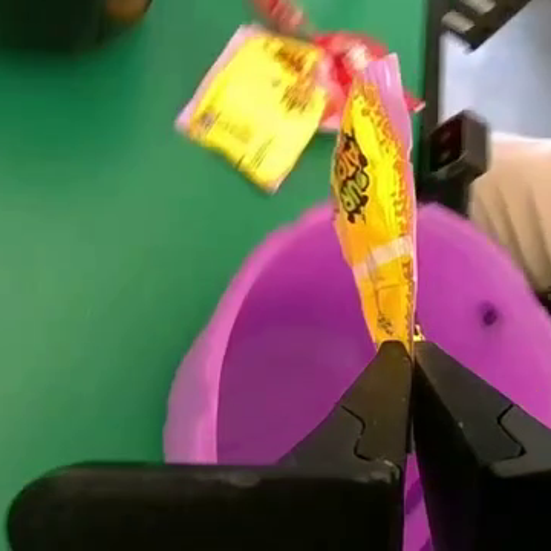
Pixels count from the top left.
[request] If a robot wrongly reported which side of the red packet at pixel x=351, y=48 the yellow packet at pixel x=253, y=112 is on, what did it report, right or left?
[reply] right
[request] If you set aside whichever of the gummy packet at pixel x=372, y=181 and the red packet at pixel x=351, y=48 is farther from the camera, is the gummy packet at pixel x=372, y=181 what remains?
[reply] yes
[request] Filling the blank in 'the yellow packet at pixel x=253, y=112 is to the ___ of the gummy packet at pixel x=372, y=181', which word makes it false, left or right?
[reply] right
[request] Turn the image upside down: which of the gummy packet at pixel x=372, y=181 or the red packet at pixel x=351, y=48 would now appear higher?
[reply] the gummy packet
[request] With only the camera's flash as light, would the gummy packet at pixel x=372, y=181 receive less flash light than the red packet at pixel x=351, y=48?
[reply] no
